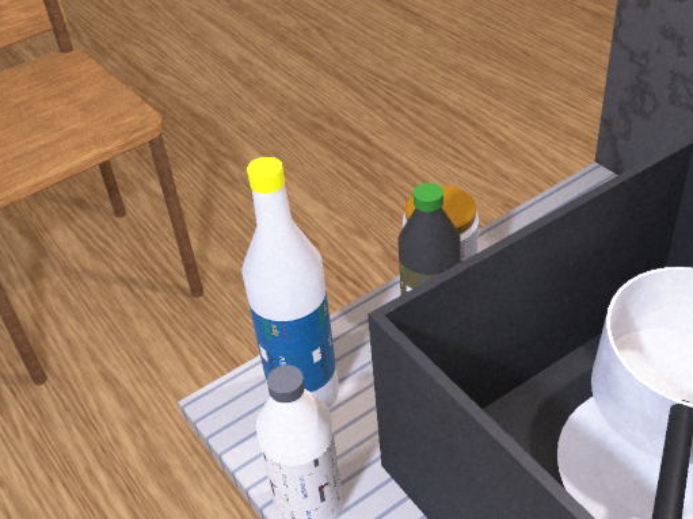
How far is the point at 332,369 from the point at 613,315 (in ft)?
0.949

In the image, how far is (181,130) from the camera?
248.7 centimetres

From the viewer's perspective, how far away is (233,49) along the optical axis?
9.201ft

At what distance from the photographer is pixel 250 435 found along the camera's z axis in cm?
92.0

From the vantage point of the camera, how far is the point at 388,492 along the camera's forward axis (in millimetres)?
856

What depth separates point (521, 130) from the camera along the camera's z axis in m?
2.360

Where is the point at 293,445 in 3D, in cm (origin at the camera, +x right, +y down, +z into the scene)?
(-4.4, 15.6, 74.0)

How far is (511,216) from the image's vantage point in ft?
3.758

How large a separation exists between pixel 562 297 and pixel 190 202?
149.9 centimetres

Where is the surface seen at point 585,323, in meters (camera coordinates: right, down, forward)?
(0.257, 0.069, 0.946)

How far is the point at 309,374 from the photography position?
2.909 feet

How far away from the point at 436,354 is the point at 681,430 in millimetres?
220

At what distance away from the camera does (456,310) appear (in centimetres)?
78.8
